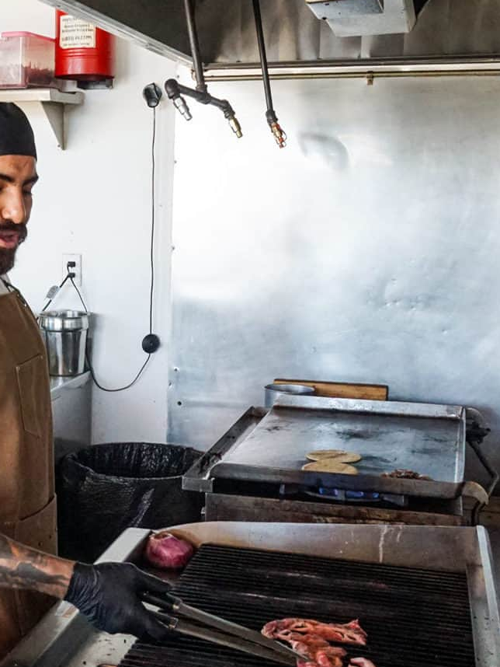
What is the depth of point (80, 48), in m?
3.932
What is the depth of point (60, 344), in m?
4.078
